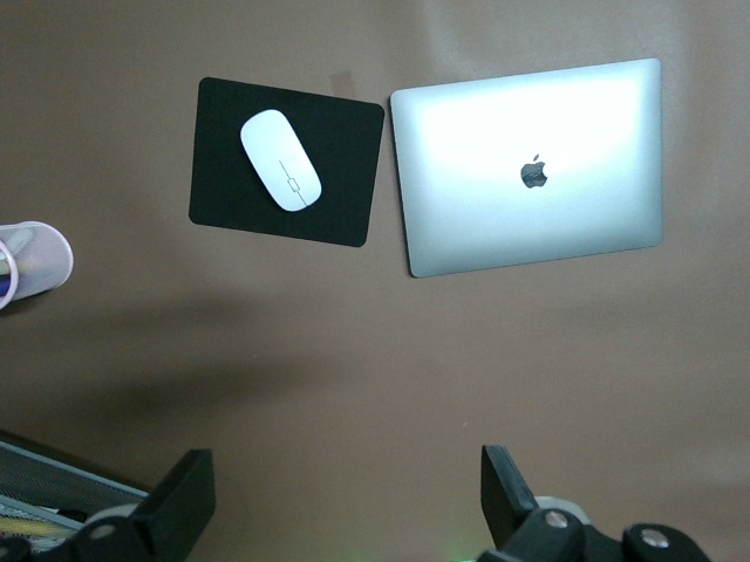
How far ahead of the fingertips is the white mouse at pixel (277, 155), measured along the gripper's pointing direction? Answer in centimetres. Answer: About 34.1cm
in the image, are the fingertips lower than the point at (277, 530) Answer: No
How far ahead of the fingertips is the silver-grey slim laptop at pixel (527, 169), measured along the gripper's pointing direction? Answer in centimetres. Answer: About 36.6cm
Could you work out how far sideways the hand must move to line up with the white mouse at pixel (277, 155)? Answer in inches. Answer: Left by 3.9in
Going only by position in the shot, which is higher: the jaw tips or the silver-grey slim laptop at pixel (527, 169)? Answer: The silver-grey slim laptop at pixel (527, 169)
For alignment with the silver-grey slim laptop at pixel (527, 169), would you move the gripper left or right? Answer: Right
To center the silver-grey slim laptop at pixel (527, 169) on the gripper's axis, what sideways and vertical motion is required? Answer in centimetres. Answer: Right by 17.9cm, then up by 16.3cm
